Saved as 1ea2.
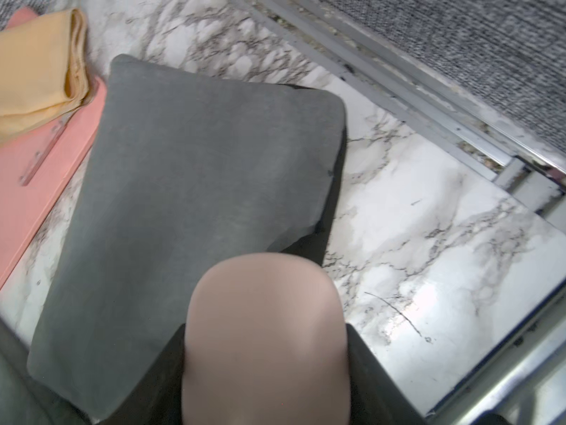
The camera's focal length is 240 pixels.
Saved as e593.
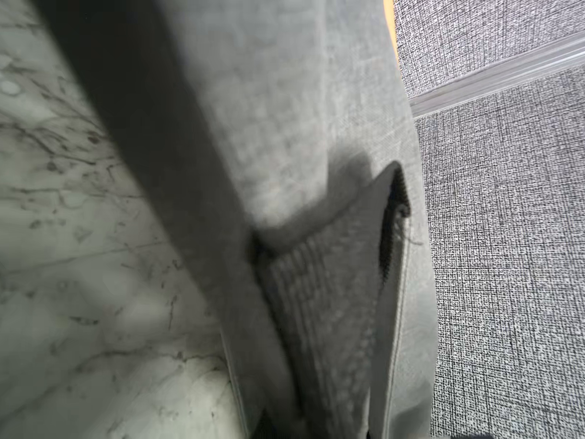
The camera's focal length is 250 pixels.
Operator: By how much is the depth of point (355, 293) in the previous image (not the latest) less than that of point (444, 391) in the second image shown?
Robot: 179 mm
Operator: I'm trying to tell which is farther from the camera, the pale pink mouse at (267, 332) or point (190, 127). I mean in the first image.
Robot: point (190, 127)
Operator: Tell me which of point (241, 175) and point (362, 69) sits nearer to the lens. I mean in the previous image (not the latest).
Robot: point (241, 175)
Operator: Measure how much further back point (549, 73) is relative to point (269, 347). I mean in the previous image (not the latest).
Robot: 122 mm
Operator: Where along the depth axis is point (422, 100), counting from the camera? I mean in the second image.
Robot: 593 mm
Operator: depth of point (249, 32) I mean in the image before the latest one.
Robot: 283 mm
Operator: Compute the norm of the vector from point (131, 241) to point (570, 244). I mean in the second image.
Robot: 585 mm
